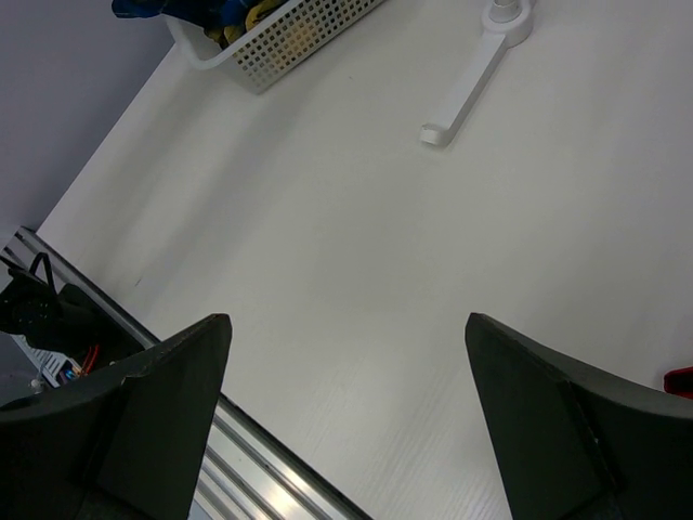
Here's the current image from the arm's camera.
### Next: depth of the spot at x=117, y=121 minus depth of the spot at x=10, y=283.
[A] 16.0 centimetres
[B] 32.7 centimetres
[B] 32.7 centimetres

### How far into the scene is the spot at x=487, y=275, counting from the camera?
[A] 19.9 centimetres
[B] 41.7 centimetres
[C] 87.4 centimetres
[B] 41.7 centimetres

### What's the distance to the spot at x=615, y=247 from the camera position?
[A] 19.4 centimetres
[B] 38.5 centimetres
[B] 38.5 centimetres

